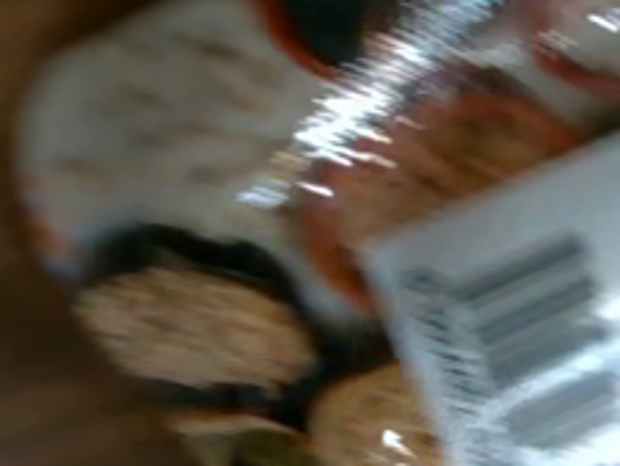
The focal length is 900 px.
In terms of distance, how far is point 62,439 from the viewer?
3.50 inches

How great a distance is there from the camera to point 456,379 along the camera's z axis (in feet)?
0.250

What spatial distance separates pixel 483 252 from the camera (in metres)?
0.072

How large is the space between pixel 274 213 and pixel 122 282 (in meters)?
0.014

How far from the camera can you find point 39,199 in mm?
76

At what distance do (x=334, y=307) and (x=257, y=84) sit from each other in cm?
1.9

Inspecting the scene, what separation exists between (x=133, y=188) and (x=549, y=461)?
0.146 feet

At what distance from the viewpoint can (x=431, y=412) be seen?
78 mm

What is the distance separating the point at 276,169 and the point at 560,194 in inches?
0.88

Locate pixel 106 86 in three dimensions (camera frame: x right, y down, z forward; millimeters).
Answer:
(-16, -12, 72)

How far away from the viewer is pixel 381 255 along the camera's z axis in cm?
7.2

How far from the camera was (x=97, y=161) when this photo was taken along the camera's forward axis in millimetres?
72

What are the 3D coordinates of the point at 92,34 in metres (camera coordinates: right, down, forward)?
(-0.018, -0.017, 0.075)

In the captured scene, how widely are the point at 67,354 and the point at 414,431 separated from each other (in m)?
0.034

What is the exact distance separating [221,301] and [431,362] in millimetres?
18

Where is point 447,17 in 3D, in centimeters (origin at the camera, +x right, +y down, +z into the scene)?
(1.0, -1.6, 6.7)

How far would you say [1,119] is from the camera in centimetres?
7.5

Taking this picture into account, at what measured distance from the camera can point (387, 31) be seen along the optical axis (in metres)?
0.067

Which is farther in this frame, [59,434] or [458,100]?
[59,434]
